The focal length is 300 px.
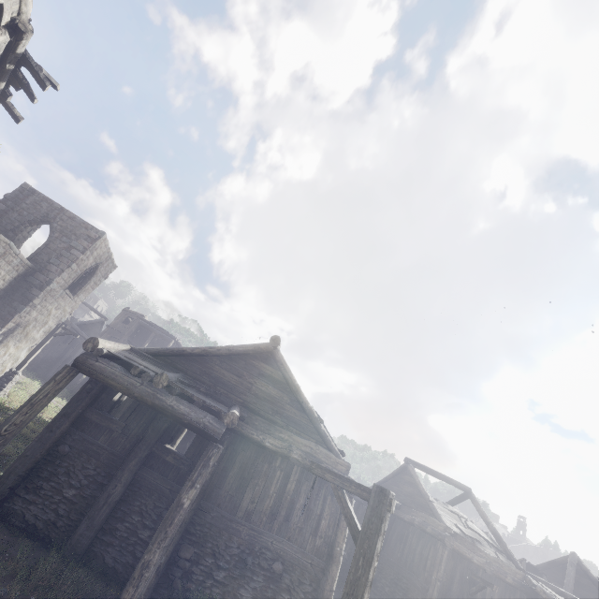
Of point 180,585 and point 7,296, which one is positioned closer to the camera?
point 180,585

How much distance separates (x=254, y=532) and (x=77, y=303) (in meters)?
23.5

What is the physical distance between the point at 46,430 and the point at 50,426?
5.5 inches

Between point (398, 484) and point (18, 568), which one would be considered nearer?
point (18, 568)

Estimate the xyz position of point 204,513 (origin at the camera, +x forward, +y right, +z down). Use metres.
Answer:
(9.09, -2.88, 6.49)

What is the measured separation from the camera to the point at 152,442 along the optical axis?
938 centimetres

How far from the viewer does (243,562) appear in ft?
29.0

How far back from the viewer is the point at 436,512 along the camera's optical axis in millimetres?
16953

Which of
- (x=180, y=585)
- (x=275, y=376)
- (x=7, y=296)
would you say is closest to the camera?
(x=180, y=585)

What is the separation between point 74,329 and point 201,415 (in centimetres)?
3265

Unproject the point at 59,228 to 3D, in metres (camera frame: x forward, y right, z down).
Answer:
(20.58, -16.49, -4.86)

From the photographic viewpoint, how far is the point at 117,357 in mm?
8656

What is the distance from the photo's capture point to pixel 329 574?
9094mm

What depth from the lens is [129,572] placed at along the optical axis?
8.19 metres

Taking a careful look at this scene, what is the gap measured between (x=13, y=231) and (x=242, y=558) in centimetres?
2328

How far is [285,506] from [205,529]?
247 centimetres

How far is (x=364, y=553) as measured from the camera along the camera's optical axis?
439 centimetres

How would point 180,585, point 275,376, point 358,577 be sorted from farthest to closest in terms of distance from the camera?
point 275,376
point 180,585
point 358,577

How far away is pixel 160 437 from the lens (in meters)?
9.63

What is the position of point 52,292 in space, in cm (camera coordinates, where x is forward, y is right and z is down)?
(2017, -1661, -47)

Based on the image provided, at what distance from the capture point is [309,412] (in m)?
11.0

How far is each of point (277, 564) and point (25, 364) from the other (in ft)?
65.5

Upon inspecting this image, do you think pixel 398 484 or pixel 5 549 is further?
pixel 398 484
